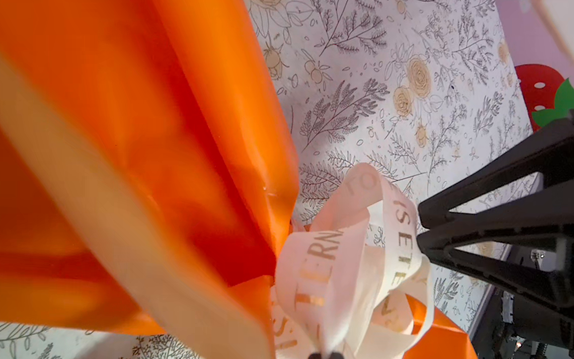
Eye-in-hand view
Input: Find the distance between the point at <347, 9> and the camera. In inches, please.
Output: about 10.8 in
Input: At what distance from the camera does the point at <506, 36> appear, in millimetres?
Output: about 510 mm
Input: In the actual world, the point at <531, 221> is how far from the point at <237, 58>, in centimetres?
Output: about 12.6 cm
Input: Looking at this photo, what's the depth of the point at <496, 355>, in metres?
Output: about 0.351 m
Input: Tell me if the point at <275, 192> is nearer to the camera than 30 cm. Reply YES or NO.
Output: YES
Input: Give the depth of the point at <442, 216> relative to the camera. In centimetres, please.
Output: about 16.8 cm
